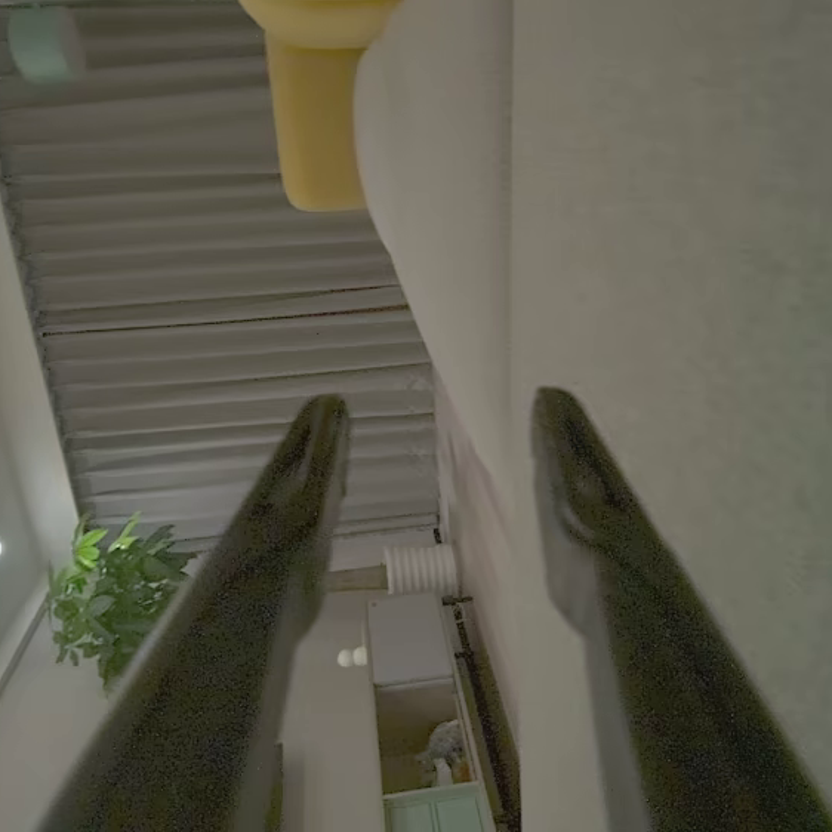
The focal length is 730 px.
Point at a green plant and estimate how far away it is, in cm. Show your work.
Location: (110, 601)
Edge pixels: (70, 659), (140, 536)
Span in pixels = sqrt((140 - 70)^2 + (659 - 536)^2) = 142 px
True span ≈ 61.8 cm
Depth = focal length * true span / span in pixels = 730 * 61.8 / 142 = 317.7 cm
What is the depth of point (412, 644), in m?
2.987
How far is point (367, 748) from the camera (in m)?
2.958
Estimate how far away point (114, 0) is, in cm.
331.4
